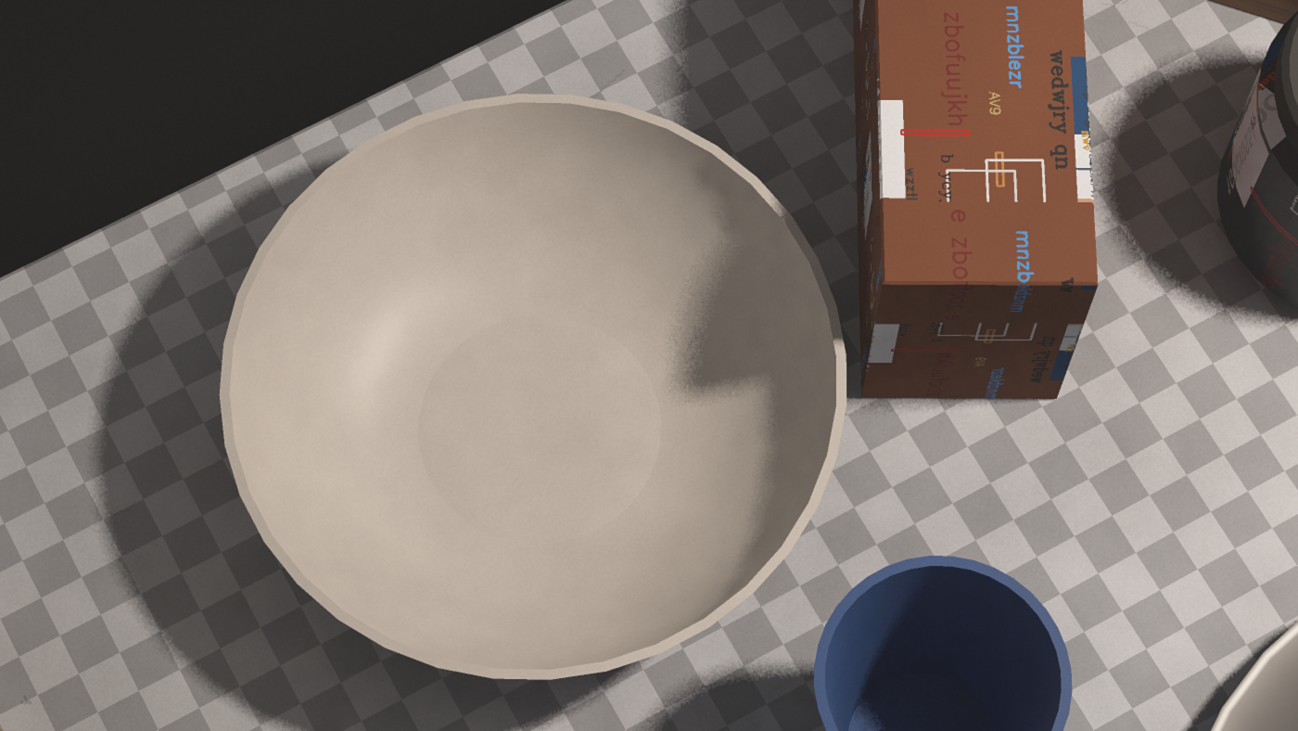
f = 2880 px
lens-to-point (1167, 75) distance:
95.1 cm
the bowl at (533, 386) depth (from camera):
90.8 cm
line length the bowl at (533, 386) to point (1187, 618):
21.5 cm
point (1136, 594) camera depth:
88.7 cm
